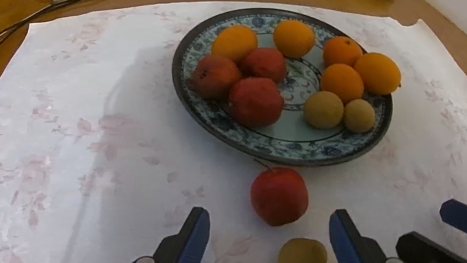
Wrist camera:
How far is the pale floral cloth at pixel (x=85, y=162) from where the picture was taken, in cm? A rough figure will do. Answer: 14 cm
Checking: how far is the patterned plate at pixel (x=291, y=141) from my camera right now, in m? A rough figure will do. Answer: 0.17 m
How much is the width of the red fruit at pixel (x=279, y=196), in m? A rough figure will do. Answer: 0.03 m
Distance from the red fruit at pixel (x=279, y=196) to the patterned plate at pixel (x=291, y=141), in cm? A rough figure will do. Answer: 5 cm
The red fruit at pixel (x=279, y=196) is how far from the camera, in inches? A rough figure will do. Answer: 5 in
